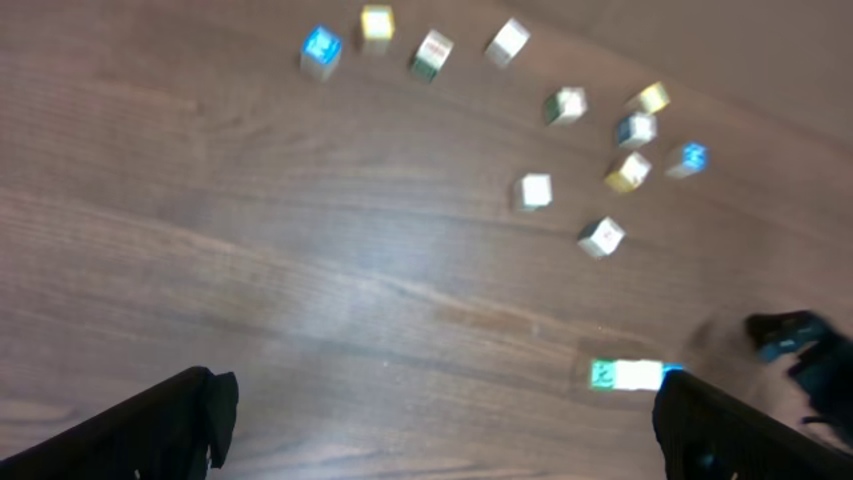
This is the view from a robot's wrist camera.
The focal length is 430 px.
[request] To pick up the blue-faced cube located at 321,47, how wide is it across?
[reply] 3.7 cm
